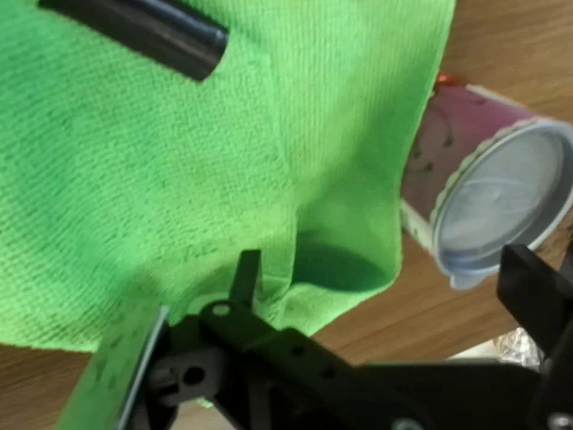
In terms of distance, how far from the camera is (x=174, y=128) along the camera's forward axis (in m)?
0.151

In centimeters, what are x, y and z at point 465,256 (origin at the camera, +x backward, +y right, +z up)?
(-19.1, 8.0, -1.9)

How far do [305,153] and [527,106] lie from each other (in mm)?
118

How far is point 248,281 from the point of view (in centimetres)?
13.1

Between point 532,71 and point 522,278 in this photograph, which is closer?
point 522,278

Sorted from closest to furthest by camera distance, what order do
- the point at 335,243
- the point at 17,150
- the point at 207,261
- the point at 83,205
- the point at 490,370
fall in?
the point at 490,370 < the point at 17,150 < the point at 83,205 < the point at 207,261 < the point at 335,243

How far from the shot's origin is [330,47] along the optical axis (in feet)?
0.508

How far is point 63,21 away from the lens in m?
0.123

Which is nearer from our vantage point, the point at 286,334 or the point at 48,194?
the point at 286,334

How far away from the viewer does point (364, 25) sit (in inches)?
6.08

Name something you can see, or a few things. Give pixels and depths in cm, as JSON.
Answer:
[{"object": "black cylinder", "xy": [159, 32], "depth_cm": 12.5}]

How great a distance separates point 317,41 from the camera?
0.152 metres

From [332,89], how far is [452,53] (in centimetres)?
5.7

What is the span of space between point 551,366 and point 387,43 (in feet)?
0.401

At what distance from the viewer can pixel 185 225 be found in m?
0.170

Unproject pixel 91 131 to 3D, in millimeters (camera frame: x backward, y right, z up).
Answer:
(-139, -60, 26)

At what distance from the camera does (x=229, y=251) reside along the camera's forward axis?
18.4 cm

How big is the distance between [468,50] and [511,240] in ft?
0.283
